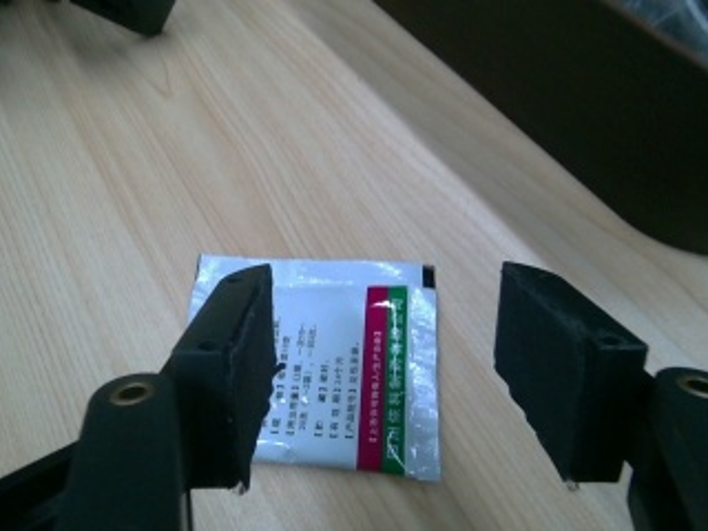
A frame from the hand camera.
Prompt: The small flat sachet at pixel (x=344, y=359) is less than 6 centimeters from camera, true?
Response: no

Prompt: What's the z-distance of the spot at (x=516, y=259) from the camera? A rough figure will do. Reply in plain English.
Response: I'd say 17 centimeters.

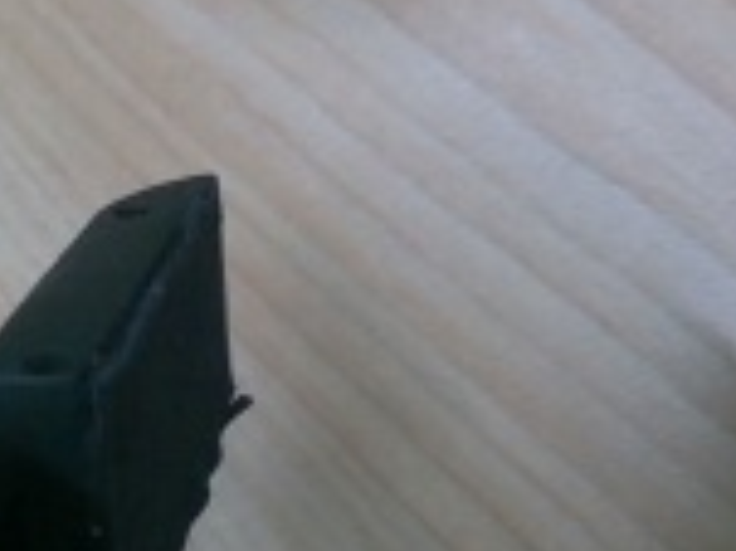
Prompt: The spot at (x=372, y=95) is less than 6.2 centimeters from camera, true?
Response: no

Prompt: What's the z-distance of the spot at (x=684, y=265) from the camera? A rough figure will do. Reply in plain English.
Response: I'd say 12 centimeters.

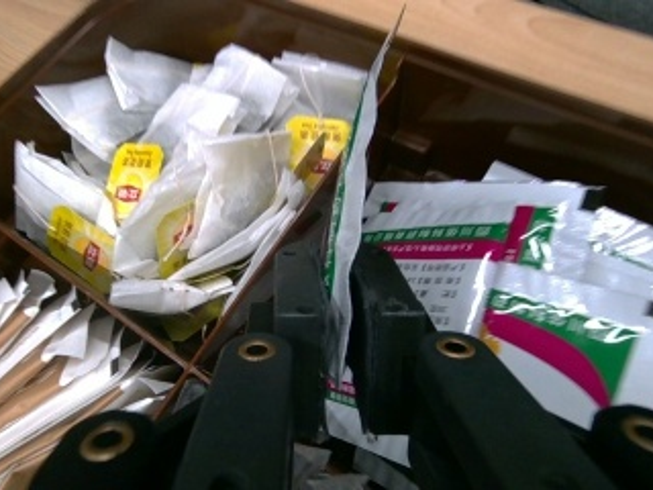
Prompt: The spot at (x=517, y=109) is less than 8 centimeters from camera, true?
Response: no

Prompt: What's the z-distance of the spot at (x=247, y=225) from the camera? A rough figure will do. Reply in plain English.
Response: I'd say 15 centimeters.

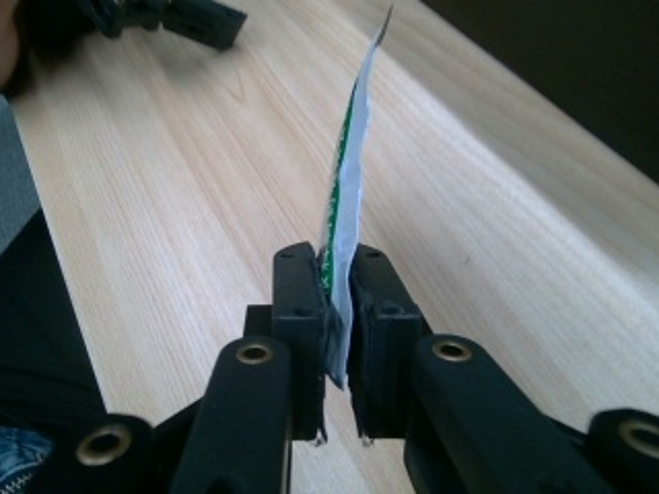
Prompt: The spot at (x=555, y=182) is less than 40 centimeters from camera, true?
Response: yes

Prompt: What's the z-distance of the spot at (x=544, y=101) from the camera? A rough figure will do. Reply in plain English.
Response: I'd say 20 centimeters.

